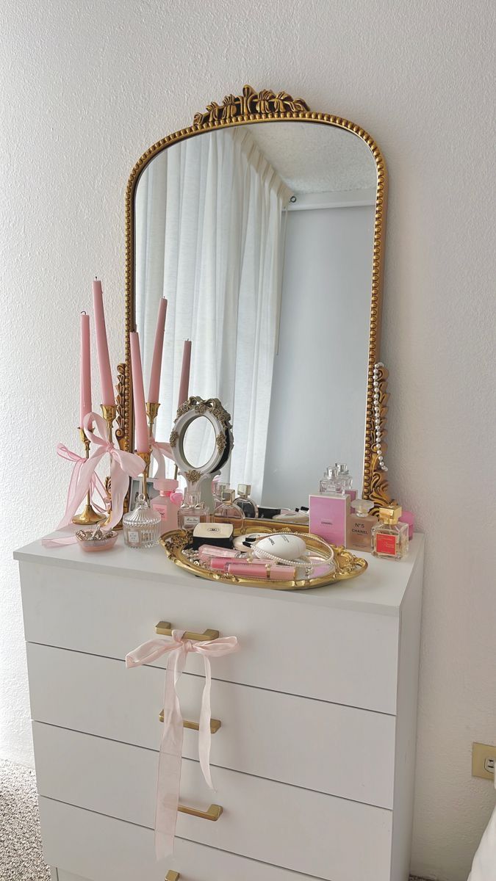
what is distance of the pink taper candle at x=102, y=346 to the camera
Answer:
65.8 inches
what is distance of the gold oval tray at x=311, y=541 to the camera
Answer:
61.7 inches
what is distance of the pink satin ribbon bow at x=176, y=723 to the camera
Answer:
57.9 inches
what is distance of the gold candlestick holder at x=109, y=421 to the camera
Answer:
67.4 inches
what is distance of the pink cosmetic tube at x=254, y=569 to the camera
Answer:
55.9 inches
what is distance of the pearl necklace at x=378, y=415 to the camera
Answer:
64.1 inches
